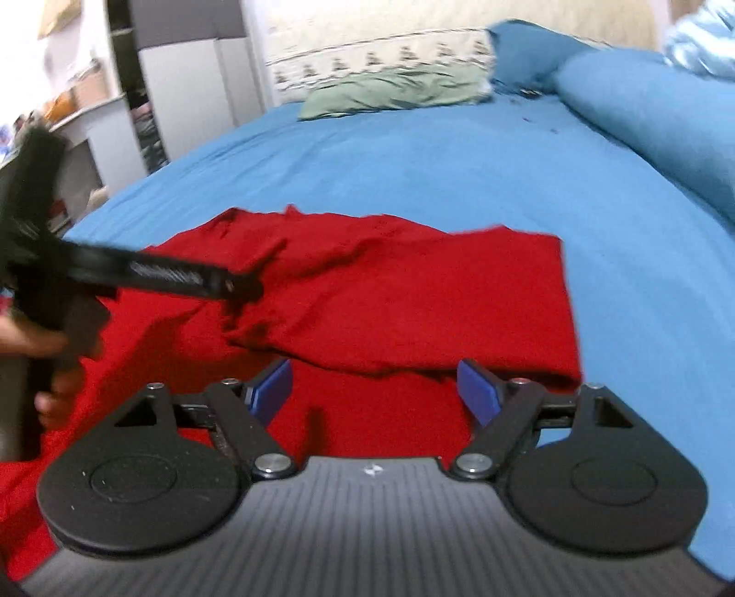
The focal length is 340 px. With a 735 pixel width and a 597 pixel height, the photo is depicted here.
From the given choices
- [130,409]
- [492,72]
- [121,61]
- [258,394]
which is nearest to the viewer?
[130,409]

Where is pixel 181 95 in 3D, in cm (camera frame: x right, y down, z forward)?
(-79.3, -80.4, 108.6)

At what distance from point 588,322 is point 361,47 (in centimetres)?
155.4

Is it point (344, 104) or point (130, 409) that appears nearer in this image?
point (130, 409)

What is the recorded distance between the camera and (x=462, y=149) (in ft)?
1.69

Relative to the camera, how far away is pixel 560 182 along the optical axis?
356mm

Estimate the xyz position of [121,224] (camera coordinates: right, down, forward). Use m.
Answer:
(-0.485, -0.125, 0.524)

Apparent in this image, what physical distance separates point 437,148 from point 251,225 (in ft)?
1.13

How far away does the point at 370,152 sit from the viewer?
1.895ft

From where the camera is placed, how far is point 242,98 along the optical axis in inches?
59.09

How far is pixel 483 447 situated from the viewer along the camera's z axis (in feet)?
0.21

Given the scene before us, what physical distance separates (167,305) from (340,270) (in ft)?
0.52

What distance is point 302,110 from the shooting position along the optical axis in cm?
107.7

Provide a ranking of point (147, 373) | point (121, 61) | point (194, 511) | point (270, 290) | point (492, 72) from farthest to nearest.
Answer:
point (492, 72), point (121, 61), point (270, 290), point (147, 373), point (194, 511)

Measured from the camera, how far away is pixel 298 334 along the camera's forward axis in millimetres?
210

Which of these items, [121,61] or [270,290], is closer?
[270,290]

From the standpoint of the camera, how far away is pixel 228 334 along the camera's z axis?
0.22 metres

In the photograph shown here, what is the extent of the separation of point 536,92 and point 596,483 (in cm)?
133.4

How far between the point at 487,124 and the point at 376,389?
69.6 centimetres

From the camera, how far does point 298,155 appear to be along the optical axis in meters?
0.66

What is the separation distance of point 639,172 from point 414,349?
429mm

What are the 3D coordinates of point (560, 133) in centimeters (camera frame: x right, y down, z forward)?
(38.1, -31.5, 56.5)

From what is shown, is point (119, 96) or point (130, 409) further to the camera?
point (119, 96)
